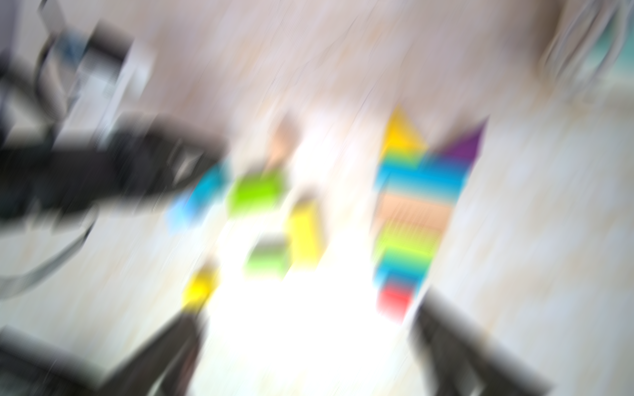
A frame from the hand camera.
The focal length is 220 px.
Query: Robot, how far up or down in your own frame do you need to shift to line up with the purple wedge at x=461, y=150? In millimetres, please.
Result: Up: 20 mm.
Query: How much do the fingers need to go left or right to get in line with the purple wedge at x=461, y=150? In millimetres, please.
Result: Right: 157 mm.
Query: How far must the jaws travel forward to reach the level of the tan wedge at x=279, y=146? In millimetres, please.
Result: Approx. 198 mm.
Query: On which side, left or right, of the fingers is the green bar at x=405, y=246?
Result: Right.
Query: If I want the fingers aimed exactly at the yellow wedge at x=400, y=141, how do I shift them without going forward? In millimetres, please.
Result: Right: 97 mm and up: 26 mm.
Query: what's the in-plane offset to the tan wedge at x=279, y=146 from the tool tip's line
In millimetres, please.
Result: Left: 38 mm and up: 14 mm.
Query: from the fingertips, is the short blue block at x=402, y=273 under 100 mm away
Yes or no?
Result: No.
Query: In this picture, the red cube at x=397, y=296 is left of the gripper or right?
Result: Right.
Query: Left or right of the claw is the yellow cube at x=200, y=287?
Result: Left.
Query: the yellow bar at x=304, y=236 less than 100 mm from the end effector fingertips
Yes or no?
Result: No.
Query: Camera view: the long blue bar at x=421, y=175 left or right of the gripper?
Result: Right.
